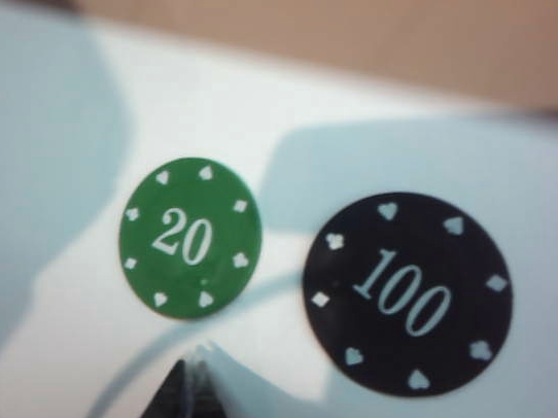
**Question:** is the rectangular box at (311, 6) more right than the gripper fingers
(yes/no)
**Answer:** Yes.

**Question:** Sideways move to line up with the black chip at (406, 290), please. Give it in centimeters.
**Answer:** 4.2 right

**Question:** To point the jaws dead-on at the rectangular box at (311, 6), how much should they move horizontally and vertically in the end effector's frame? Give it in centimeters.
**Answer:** 2.6 right, 5.9 up

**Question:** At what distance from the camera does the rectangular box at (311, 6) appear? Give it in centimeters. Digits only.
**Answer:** 11.0

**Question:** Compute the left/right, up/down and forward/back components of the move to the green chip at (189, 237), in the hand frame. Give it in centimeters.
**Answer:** 0.2 left, 1.1 up, 2.7 forward

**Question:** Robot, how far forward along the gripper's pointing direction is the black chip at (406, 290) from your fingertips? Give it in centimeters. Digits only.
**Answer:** 0.5

